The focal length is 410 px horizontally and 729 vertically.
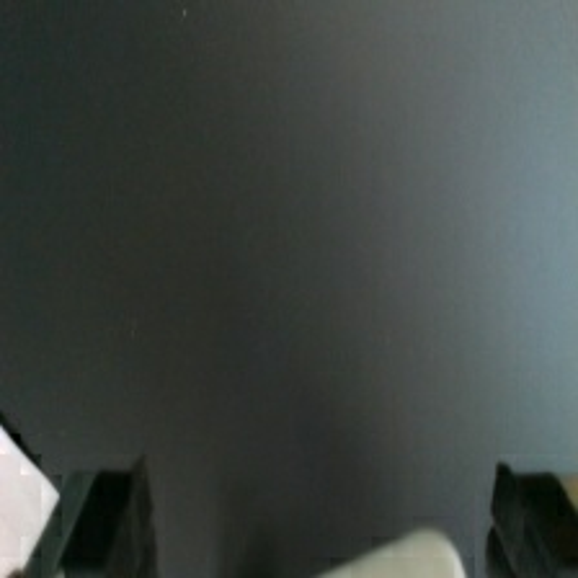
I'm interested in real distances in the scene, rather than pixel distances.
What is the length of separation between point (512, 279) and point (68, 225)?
18.5 cm

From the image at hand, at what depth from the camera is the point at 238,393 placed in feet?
0.590

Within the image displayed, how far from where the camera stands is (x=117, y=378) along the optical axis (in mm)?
179

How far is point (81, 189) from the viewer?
167 millimetres

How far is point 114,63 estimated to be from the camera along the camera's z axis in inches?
6.29

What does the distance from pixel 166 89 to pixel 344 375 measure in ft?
0.325

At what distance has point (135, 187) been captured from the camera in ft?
0.547

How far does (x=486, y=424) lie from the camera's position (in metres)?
0.180

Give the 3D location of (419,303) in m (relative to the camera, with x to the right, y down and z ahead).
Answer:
(0.053, 0.004, 0.173)

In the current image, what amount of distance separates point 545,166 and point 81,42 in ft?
0.608

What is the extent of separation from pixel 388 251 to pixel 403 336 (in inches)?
0.88

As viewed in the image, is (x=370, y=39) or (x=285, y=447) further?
(x=285, y=447)

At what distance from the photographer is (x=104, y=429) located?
0.183m

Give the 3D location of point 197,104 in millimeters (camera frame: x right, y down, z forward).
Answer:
(-38, -40, 162)

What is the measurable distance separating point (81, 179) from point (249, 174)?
68mm

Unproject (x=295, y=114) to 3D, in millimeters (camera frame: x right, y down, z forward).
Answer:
(1, -38, 162)

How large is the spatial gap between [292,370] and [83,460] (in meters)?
0.098

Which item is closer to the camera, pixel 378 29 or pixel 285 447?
pixel 378 29

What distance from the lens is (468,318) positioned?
0.569 ft

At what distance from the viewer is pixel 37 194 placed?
16.8 centimetres
